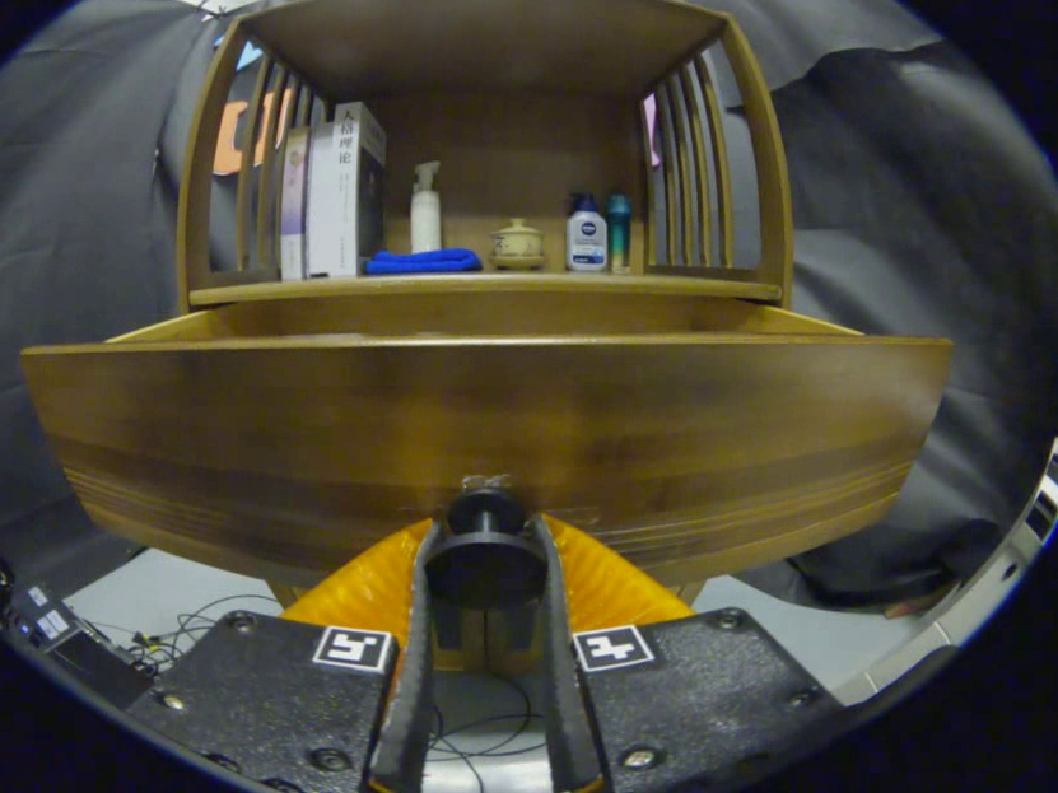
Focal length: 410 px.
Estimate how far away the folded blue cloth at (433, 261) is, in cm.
51.7
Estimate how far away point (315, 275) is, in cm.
48.2
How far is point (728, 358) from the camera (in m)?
0.12
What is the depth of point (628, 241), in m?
0.62
